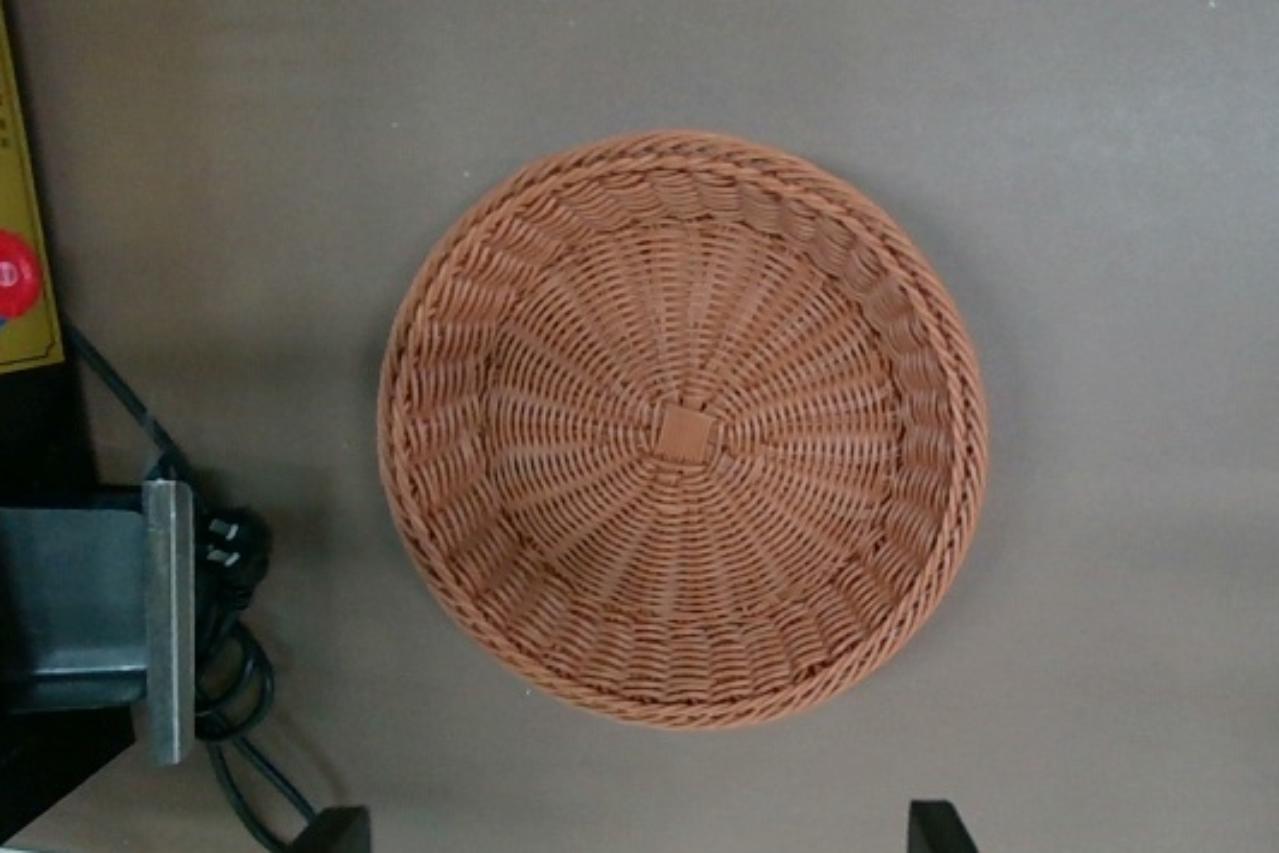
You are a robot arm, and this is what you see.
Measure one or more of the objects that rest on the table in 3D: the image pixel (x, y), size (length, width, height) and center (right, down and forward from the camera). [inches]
brown wicker basket: [679, 428], [11.1, 11.1, 2.1], [0.9, 0.2, 18.6] in

